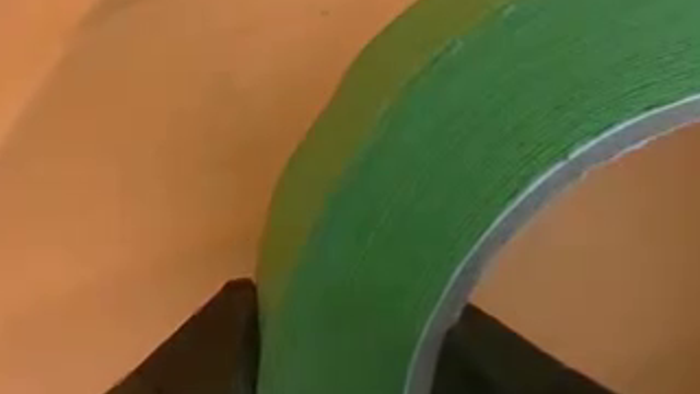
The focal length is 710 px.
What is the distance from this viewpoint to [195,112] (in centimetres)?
11.7

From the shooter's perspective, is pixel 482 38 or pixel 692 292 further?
pixel 692 292

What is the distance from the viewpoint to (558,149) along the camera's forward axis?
0.254ft

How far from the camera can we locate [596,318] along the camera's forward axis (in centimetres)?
13.4

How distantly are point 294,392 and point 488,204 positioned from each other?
0.102 ft

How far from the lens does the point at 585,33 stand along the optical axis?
0.074 meters

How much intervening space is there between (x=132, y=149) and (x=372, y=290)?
0.056 meters

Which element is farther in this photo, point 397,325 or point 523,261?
point 523,261

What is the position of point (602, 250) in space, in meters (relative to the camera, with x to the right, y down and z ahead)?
(0.044, 0.009, 0.130)

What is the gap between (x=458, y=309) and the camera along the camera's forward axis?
0.082 meters

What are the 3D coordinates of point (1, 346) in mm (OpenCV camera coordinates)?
(-62, 27, 120)

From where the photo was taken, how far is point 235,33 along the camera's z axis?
0.115 m

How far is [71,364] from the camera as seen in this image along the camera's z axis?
122 millimetres

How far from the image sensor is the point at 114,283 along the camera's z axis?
0.396 ft

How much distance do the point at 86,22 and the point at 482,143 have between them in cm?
7.0

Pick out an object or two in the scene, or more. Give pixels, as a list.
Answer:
- green tape roll [600, 163]

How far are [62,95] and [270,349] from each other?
60mm
